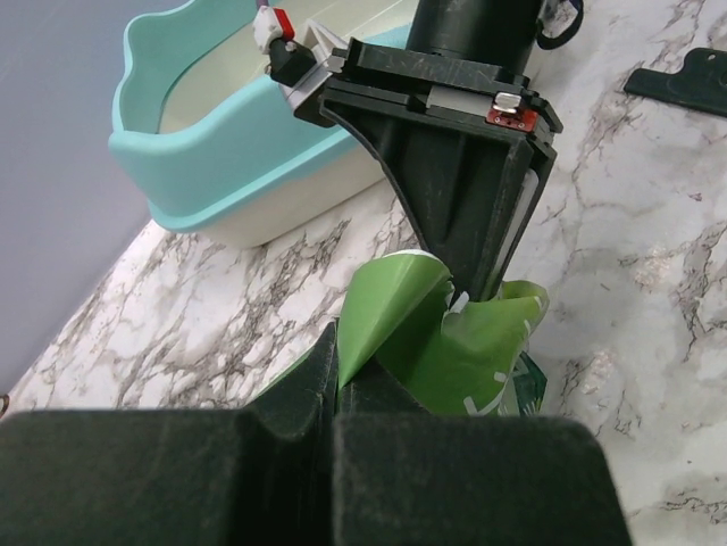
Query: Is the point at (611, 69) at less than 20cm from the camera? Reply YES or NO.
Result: NO
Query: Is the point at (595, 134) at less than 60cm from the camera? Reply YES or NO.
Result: YES
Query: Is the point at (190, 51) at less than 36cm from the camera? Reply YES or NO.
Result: NO
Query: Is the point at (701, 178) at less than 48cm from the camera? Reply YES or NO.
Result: YES
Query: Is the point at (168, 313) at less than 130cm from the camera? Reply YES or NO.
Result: YES
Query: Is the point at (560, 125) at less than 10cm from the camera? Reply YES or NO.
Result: NO
